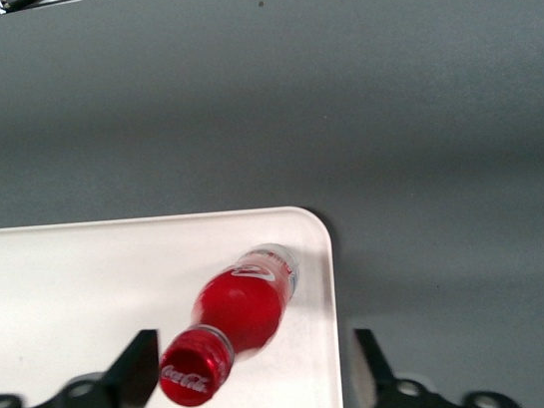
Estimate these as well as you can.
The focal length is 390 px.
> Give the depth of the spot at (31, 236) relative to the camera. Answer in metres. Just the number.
0.361
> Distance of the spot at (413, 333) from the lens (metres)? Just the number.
0.318
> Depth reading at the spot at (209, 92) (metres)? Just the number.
0.336
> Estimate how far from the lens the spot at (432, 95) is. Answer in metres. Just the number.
0.312
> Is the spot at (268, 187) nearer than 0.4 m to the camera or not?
yep
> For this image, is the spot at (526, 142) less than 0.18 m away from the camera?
nope
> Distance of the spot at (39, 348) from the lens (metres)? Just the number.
0.362
